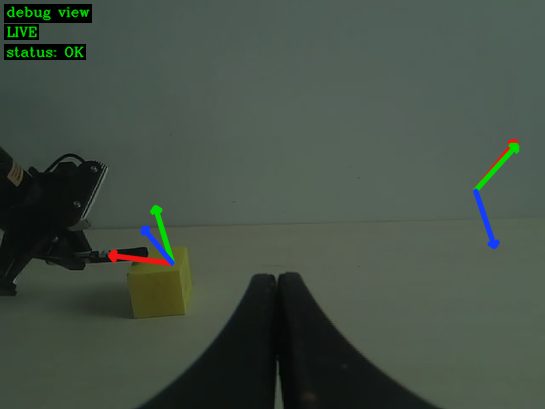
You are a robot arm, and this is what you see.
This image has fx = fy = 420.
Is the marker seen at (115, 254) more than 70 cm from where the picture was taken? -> no
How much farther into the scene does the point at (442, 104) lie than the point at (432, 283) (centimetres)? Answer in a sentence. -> Taking the point at (432, 283) as the reference, the point at (442, 104) is farther away by 13.2 cm.
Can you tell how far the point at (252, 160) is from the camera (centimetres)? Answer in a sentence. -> The camera is separated from the point at (252, 160) by 67.6 cm.
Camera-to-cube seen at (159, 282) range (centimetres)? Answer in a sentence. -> The scene depth at the cube seen at (159, 282) is 45.0 cm.
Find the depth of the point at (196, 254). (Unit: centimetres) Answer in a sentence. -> The camera is separated from the point at (196, 254) by 60.7 cm.
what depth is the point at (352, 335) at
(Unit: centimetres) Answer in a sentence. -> From the look of it, the point at (352, 335) is 40.9 cm from the camera.
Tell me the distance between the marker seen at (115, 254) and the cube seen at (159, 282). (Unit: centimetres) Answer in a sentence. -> The distance of the marker seen at (115, 254) from the cube seen at (159, 282) is about 5.8 cm.
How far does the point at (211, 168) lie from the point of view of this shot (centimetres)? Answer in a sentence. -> From the viewpoint of this photo, the point at (211, 168) is 68.1 cm away.
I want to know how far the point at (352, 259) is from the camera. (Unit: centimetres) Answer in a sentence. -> The camera is separated from the point at (352, 259) by 57.5 cm.
